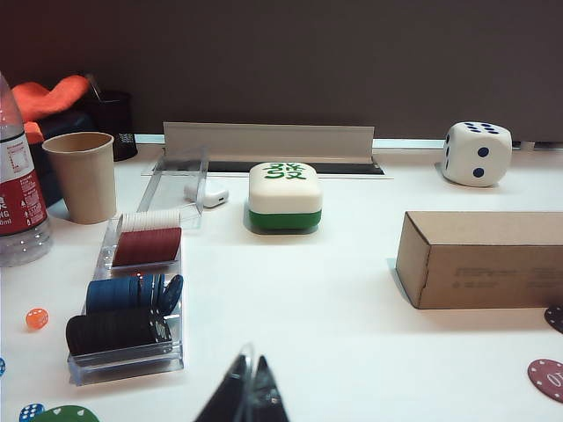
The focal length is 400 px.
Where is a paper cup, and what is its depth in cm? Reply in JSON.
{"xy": [81, 176], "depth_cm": 44.9}
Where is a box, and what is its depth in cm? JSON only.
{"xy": [479, 260], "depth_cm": 34.1}
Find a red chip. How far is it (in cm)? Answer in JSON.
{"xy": [546, 380], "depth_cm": 29.2}
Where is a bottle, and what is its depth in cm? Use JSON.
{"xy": [18, 192], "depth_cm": 37.5}
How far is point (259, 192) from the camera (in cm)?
44.8
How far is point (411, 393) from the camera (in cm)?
28.1
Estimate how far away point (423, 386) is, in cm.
28.7
